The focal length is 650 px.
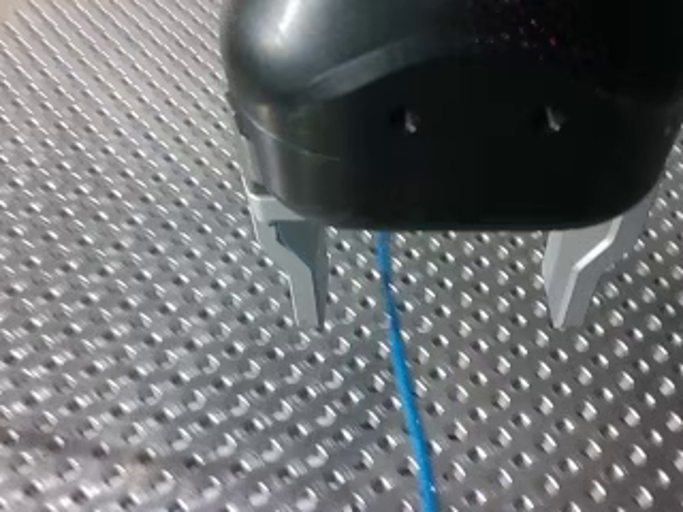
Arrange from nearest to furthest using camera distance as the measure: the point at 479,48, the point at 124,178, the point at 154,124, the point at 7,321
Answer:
the point at 479,48 < the point at 7,321 < the point at 124,178 < the point at 154,124

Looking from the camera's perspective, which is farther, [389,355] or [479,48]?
[389,355]

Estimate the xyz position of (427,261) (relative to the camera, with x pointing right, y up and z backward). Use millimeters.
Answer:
(49, -3, -365)

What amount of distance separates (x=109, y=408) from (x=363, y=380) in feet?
0.377

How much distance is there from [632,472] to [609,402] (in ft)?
0.117

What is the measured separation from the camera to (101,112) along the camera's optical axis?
18.23 inches

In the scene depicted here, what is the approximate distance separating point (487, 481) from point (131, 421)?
159mm

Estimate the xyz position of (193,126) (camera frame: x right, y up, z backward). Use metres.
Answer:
(-0.100, 0.087, -0.451)

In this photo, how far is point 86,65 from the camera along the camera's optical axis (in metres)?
0.503

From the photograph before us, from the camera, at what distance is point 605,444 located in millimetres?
286

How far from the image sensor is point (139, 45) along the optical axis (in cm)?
52.5

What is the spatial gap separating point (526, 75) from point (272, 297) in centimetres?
27.7

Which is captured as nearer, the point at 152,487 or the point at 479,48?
the point at 479,48

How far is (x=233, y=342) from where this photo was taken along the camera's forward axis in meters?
0.325

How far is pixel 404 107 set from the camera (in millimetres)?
82

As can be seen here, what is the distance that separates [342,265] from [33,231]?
0.174 m

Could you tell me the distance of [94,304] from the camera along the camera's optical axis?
342 mm

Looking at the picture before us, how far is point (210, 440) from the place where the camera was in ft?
0.943

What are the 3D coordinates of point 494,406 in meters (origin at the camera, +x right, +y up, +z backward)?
(0.072, -0.071, -0.300)

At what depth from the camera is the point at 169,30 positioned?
1.779 ft

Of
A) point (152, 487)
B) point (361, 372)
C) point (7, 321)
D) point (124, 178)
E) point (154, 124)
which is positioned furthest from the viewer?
point (154, 124)

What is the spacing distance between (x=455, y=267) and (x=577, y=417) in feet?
0.347

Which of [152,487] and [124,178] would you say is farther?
[124,178]
